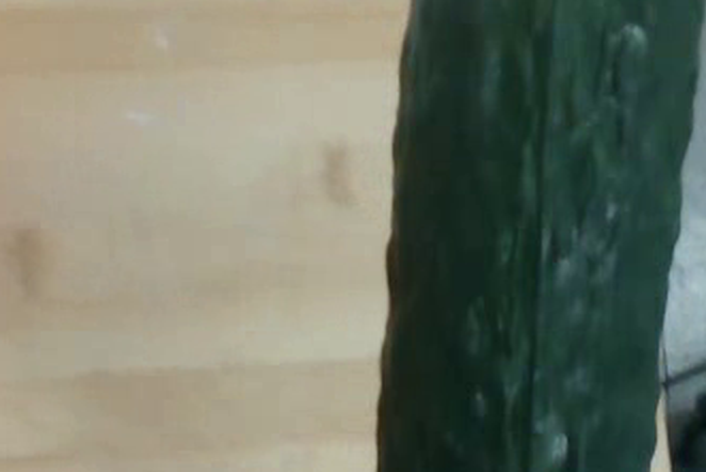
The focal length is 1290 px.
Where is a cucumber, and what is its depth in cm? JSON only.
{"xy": [551, 41], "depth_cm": 13.0}
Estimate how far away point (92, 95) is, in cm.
39.9
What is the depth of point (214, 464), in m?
0.379
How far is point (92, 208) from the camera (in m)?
0.392
